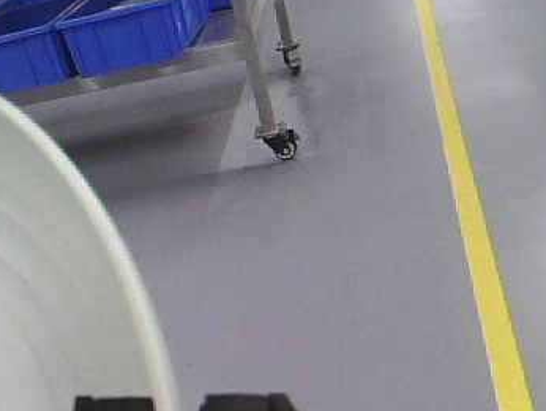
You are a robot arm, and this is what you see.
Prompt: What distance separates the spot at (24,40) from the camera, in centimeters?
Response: 219.5 centimeters.

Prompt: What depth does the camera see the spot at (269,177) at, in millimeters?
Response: 2295 millimeters.

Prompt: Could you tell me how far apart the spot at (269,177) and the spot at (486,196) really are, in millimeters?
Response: 631 millimeters.

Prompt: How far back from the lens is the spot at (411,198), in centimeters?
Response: 201.1 centimeters.

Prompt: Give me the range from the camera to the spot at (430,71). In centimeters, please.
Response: 264.0 centimeters.

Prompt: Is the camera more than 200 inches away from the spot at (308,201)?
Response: No.

